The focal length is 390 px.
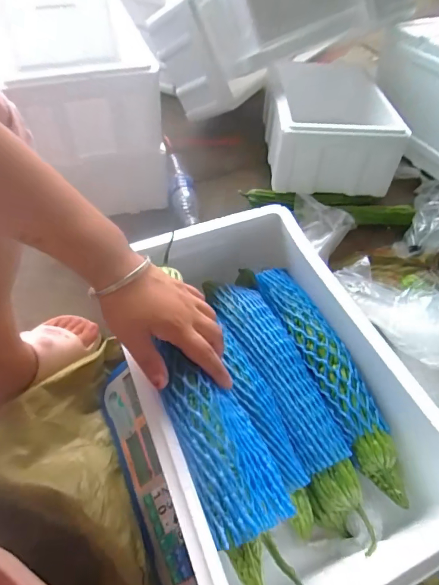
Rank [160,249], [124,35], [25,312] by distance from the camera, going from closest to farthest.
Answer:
[160,249] < [25,312] < [124,35]

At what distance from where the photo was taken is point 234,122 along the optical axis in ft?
3.25

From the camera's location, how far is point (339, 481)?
379 mm

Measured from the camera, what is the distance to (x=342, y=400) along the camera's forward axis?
41.1 cm

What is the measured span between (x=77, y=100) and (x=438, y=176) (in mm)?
778

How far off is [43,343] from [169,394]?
33.0cm

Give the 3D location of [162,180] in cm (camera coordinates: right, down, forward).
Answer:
(-12.5, -24.6, 84.9)

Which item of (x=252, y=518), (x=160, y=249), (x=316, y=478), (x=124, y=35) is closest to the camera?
(x=252, y=518)

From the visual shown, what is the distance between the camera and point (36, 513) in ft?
1.66

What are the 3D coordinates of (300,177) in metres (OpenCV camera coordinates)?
(0.175, -0.249, 0.835)

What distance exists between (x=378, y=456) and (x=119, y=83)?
657 mm

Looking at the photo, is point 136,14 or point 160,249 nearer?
point 160,249

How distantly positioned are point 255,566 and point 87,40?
1.01 meters

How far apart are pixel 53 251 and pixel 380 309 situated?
1.757 ft

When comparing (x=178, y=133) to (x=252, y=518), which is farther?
(x=178, y=133)

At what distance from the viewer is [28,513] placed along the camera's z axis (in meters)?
0.50

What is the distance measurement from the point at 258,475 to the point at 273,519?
34 millimetres

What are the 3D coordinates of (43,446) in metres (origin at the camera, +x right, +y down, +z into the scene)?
(-0.245, 0.214, 0.542)

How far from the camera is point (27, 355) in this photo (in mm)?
562

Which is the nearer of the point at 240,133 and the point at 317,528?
the point at 317,528

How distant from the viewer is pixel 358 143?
2.544 ft

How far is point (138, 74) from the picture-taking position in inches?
25.48

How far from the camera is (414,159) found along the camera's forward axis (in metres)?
0.93
